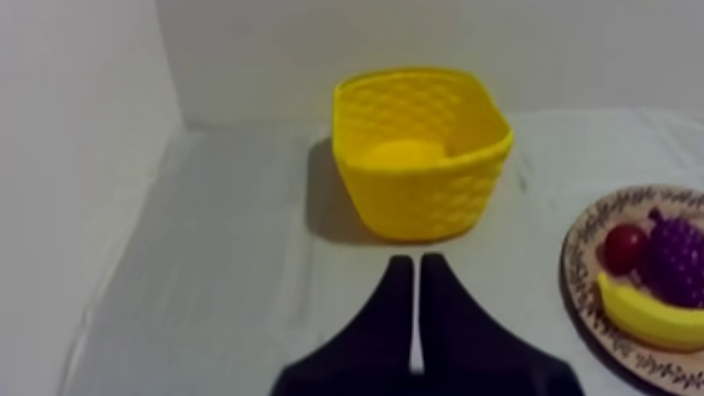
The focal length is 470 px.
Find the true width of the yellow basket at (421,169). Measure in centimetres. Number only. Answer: 17.9
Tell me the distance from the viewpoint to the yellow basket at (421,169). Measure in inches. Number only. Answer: 17.6
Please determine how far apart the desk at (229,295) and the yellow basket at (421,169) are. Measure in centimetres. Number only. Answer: 24.3
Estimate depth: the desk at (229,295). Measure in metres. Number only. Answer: 0.459
